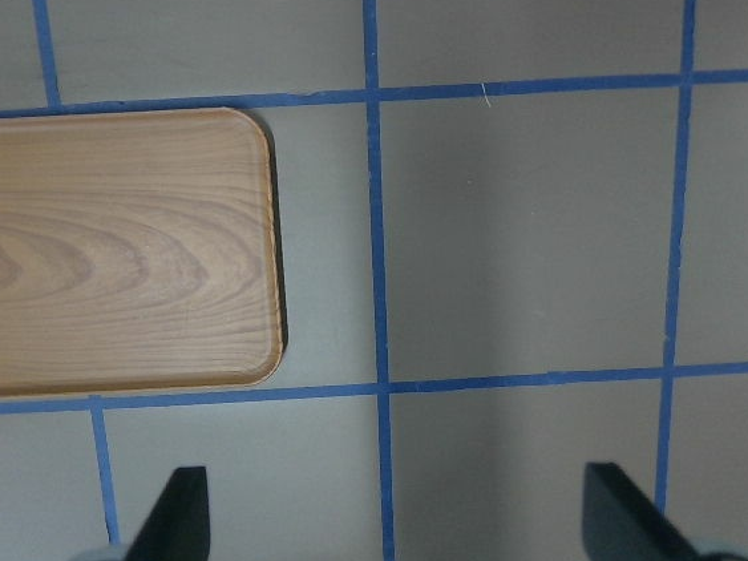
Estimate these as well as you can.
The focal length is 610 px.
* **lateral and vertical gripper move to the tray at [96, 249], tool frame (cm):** left: 21 / up: 3
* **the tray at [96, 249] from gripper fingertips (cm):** 39
